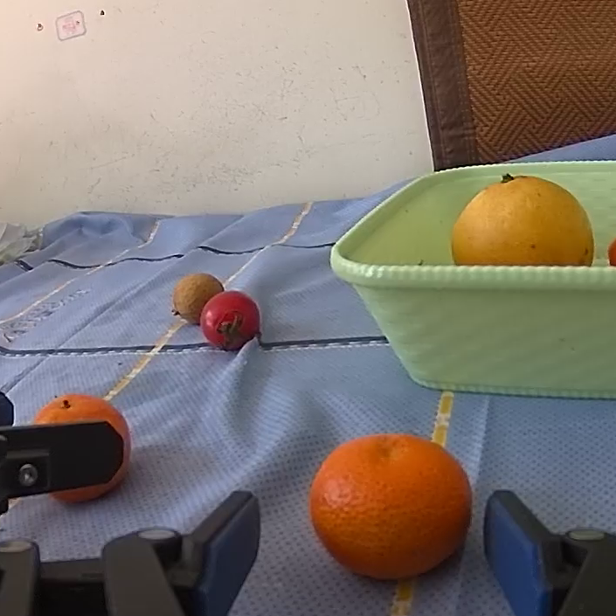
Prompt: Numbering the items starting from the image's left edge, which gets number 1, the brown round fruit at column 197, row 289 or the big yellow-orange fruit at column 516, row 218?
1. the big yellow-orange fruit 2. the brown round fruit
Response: 2

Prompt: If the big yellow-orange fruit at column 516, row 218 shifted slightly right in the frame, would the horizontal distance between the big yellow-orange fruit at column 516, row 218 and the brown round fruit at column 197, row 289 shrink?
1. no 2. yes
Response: 1

